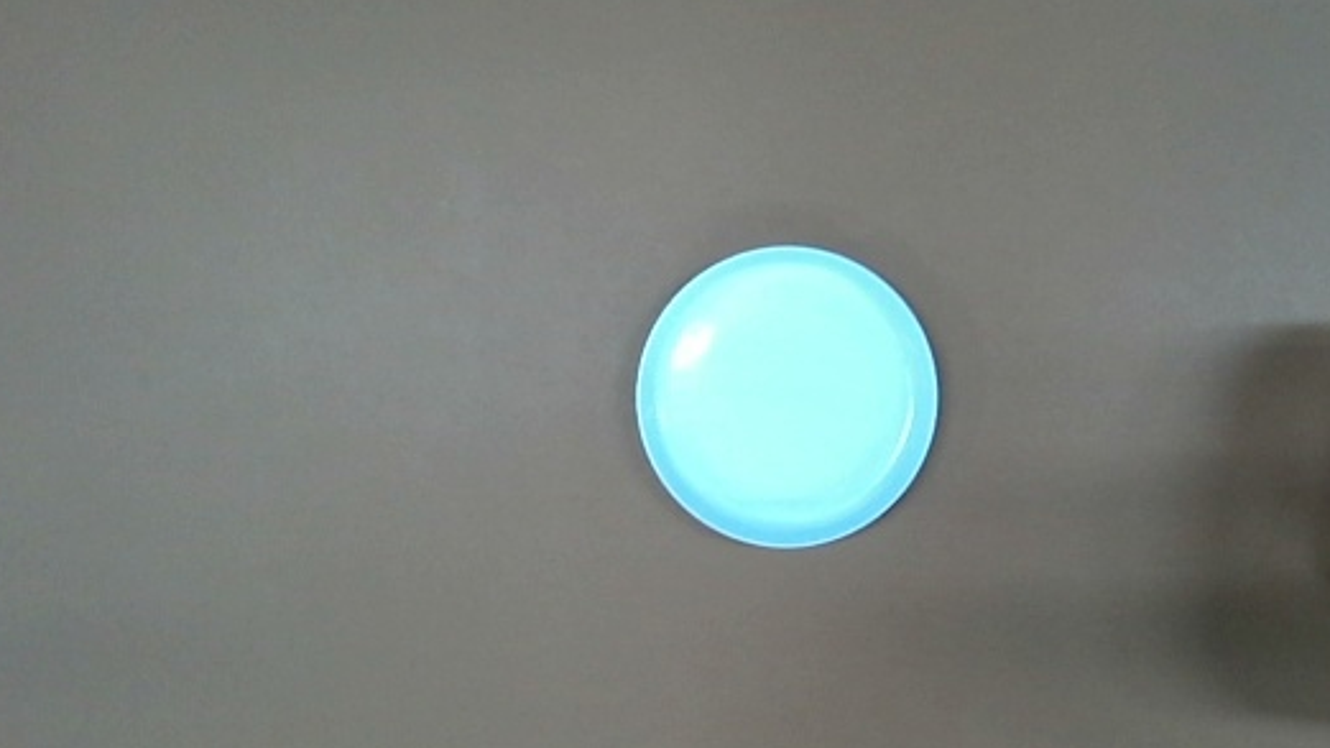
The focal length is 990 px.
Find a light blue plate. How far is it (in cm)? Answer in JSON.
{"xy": [787, 384], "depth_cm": 62.2}
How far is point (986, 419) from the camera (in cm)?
62.9
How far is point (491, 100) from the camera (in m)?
0.62
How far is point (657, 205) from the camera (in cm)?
62.1
